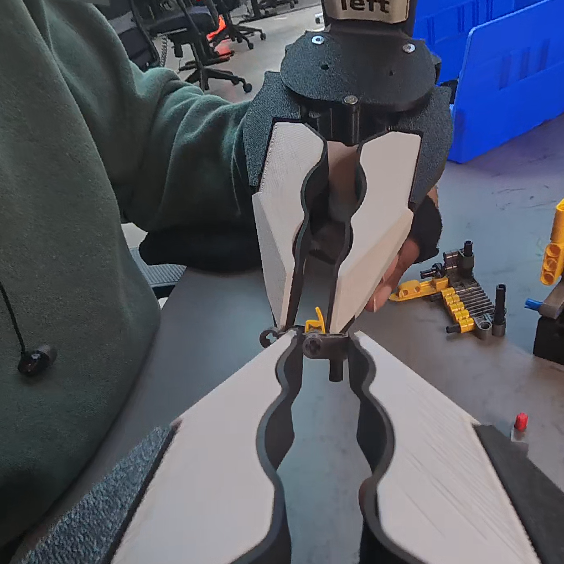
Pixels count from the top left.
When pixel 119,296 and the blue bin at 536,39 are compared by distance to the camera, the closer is pixel 119,296.
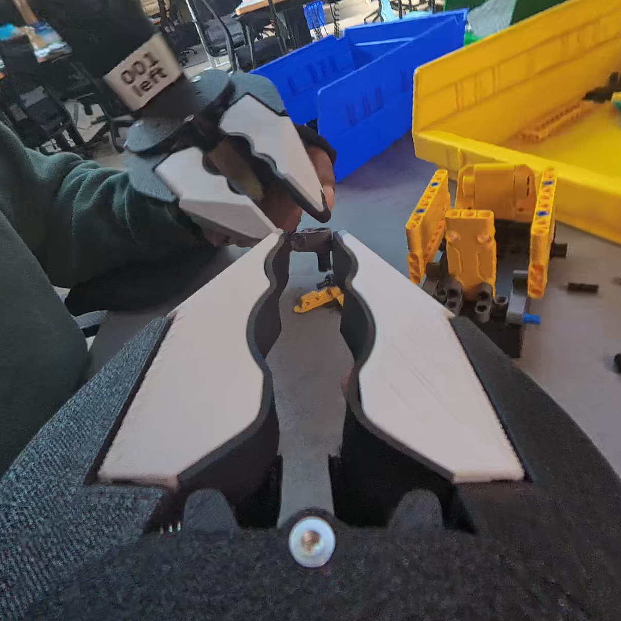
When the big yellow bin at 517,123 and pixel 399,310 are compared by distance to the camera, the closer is pixel 399,310.
